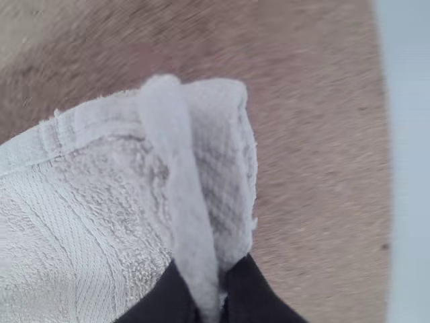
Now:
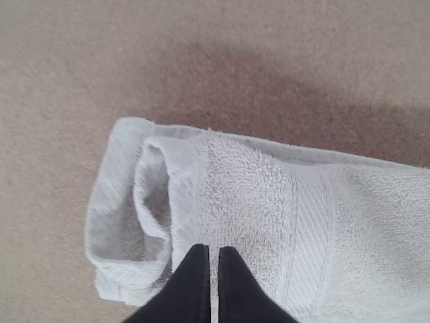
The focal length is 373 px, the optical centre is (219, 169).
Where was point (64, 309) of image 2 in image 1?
out of view
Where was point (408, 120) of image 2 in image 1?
out of view
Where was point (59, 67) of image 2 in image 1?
out of view
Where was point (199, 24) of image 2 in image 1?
out of view
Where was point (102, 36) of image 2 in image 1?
out of view
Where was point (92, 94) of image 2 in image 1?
out of view
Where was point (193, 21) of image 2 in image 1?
out of view
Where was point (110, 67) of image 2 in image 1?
out of view
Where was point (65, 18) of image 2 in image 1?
out of view
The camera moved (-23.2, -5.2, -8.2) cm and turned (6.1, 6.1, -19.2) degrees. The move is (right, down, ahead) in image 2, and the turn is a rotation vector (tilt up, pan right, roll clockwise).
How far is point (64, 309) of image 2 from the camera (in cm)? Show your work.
In image 1: out of view, so can't triangulate
Depth by eye ≈ 23.3 cm
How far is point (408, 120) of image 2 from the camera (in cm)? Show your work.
In image 1: out of view, so can't triangulate
Depth by eye ≈ 20.7 cm
